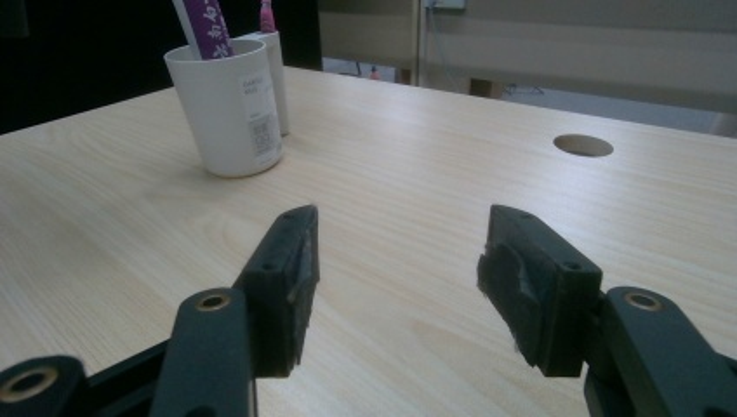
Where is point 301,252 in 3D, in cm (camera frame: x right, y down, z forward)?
(-1.4, 1.0, 8.3)

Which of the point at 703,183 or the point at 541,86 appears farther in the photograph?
the point at 541,86

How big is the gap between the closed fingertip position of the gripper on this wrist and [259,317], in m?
0.052

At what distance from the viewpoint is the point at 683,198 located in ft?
0.868

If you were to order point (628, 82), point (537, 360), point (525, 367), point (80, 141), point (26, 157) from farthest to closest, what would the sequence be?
point (628, 82)
point (80, 141)
point (26, 157)
point (525, 367)
point (537, 360)

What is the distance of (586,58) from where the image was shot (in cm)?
132.9

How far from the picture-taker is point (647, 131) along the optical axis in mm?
363

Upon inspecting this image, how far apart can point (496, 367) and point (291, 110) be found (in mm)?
378

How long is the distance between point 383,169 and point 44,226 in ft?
0.848

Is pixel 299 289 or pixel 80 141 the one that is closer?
pixel 299 289

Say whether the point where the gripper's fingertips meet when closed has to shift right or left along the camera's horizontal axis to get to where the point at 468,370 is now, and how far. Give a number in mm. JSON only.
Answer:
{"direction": "right", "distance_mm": 35}

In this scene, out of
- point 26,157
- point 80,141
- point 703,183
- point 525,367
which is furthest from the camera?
point 80,141

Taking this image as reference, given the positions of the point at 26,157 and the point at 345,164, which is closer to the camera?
the point at 345,164

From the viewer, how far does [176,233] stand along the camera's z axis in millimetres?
258

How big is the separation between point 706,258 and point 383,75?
7.774ft

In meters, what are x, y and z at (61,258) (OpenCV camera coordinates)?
(-0.199, 0.032, 0.244)

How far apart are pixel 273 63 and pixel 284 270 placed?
305 millimetres

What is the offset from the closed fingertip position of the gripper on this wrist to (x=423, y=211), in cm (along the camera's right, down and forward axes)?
(3.0, -0.5, 15.6)

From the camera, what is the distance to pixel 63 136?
42.0 cm

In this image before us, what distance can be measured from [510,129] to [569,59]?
4.061 feet

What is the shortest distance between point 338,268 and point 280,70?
0.688 feet

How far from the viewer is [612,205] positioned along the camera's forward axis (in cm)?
26.2

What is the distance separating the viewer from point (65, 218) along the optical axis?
282 millimetres

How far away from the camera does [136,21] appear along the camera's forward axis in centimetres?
93.6

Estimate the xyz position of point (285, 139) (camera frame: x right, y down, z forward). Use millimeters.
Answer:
(-83, -69, 381)

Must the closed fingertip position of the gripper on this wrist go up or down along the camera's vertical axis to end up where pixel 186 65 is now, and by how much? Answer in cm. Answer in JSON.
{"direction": "up", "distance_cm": 10.6}

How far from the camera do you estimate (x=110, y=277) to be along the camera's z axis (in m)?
0.226
